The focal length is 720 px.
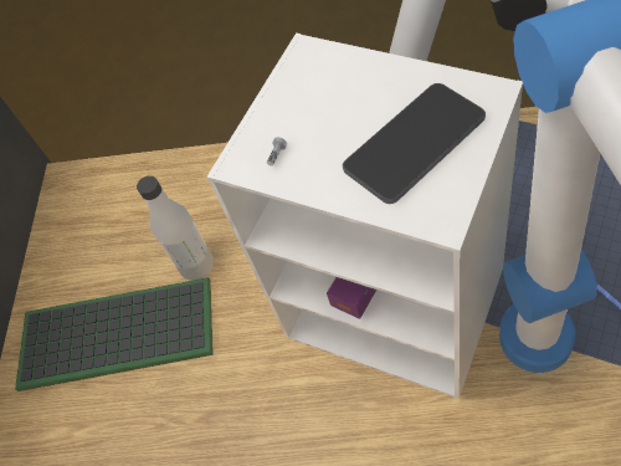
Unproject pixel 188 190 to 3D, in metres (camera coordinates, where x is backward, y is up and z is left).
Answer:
(-1.299, 0.076, 0.216)

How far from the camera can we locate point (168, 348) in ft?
3.703

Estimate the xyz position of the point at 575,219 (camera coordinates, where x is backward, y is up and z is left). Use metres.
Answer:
(-0.735, 0.014, -0.277)

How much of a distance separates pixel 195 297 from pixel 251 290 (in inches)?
3.46

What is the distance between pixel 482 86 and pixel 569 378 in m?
0.475

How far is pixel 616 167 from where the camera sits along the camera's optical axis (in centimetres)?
53.3

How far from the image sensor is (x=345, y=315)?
960 mm

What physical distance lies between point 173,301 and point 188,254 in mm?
87

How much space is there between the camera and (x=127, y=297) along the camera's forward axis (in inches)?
46.65

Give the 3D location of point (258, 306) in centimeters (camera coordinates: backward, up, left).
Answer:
(-115.5, -11.5, 8.0)

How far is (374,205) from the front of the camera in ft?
2.325

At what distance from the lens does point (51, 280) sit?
1.248 metres

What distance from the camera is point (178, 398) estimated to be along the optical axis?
3.607 ft

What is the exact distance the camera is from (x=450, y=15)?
2.603 m

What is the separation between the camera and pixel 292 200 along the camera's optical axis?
728 mm
